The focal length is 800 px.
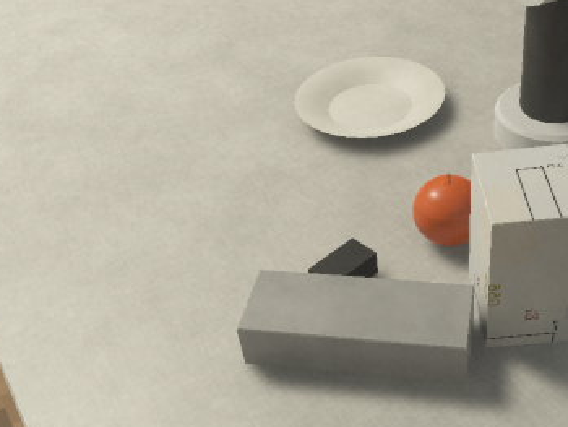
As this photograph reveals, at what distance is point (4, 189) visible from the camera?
0.829 m

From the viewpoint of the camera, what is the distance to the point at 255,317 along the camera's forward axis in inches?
23.09

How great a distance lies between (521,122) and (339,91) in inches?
8.63

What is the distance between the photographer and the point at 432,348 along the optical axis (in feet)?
1.780

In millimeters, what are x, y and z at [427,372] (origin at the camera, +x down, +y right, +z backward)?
(113, 102, -561)

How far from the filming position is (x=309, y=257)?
68.7 centimetres

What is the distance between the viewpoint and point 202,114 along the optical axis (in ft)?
2.917

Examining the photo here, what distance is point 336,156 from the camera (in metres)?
0.795

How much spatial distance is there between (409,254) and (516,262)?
15.4 centimetres

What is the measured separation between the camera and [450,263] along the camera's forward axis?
2.155 feet

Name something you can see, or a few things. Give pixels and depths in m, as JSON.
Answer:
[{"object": "plate", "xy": [369, 96], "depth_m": 0.864}, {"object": "block", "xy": [359, 325], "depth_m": 0.566}, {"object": "box", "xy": [529, 244], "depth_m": 0.516}]

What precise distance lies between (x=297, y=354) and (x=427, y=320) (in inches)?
3.88

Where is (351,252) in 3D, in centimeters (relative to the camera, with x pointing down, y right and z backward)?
(3.2, 5.5, -65.2)

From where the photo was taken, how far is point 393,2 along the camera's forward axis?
1038 millimetres

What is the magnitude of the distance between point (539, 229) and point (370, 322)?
0.448ft
